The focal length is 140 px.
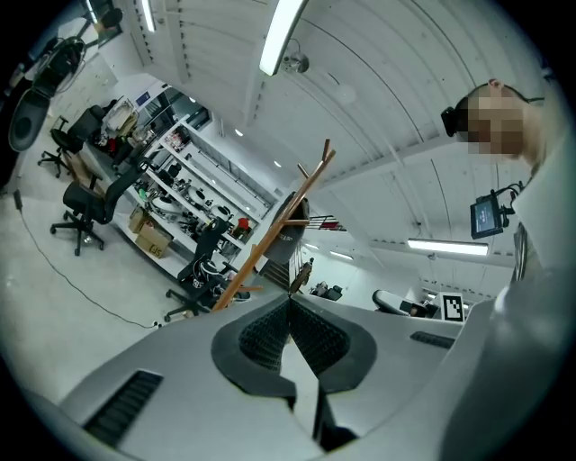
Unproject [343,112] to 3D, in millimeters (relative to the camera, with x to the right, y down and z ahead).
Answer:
(666, -1374, 1254)

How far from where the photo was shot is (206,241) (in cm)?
127.9

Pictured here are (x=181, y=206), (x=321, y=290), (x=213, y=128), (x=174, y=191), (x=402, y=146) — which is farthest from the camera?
(x=213, y=128)

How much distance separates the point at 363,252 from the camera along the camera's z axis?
4420 mm

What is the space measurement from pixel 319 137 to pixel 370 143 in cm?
75.3

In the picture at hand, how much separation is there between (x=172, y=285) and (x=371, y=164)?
3.170 metres

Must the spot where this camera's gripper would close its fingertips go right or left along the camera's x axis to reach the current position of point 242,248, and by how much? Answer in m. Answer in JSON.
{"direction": "left", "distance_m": 0.610}

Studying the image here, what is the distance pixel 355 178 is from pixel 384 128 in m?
0.826

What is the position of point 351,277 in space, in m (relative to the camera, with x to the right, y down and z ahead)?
(2.317, 1.758, 4.479)

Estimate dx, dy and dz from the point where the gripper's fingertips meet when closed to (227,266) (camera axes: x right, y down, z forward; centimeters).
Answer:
(-78.5, 44.2, 154.8)

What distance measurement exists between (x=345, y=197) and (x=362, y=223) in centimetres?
90.5

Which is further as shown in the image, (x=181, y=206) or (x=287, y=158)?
(x=287, y=158)

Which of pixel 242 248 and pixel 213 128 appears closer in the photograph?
pixel 242 248

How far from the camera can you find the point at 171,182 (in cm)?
162.4

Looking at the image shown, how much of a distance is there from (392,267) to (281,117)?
186.38 inches

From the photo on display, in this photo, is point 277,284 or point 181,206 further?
point 277,284

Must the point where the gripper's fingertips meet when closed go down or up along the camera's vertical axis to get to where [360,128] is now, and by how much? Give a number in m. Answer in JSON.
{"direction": "up", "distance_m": 1.265}

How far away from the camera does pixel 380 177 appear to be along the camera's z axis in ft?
5.643

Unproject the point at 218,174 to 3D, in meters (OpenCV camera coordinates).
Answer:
(-3.301, -2.639, 5.897)

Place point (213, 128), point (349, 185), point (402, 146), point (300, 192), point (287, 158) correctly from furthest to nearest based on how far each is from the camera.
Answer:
point (213, 128), point (287, 158), point (349, 185), point (402, 146), point (300, 192)

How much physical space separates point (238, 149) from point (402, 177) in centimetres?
628.0

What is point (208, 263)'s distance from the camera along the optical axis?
108.8cm

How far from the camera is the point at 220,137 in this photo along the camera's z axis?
5977mm

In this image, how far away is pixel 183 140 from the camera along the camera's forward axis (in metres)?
1.796

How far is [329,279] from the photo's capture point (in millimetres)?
5183

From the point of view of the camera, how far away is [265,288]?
13.722 feet

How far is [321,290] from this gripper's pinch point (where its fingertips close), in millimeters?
4549
